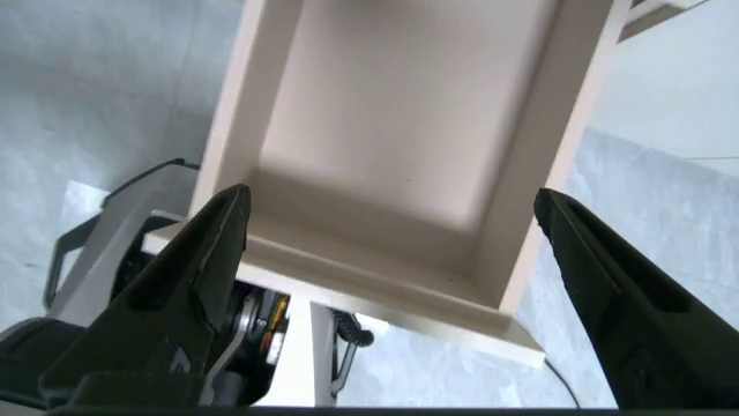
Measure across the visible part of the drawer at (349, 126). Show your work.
Real size ≈ 34.0 cm
Edge pixels: (221, 95), (563, 178)
Size in the image = √((563 - 221)² + (178 - 95)²) = 352 px
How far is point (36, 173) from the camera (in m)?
0.885
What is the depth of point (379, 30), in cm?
47.4
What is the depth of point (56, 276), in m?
0.695
